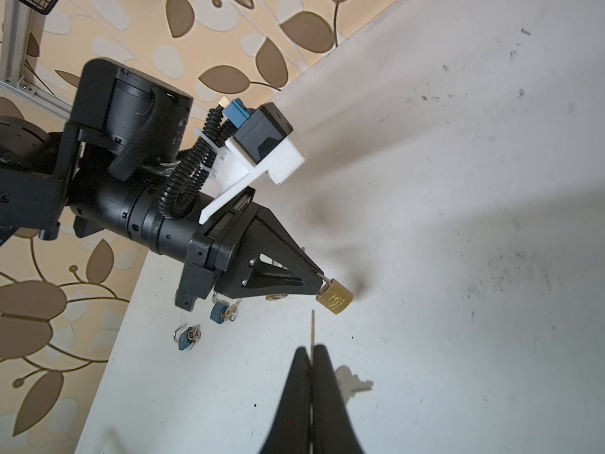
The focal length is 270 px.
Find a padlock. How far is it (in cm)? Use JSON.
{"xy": [334, 298], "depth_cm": 23.8}
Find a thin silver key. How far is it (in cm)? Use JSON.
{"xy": [313, 327], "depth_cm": 27.6}
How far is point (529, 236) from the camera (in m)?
0.191
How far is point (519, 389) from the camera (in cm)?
16.5
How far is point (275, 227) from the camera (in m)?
0.232
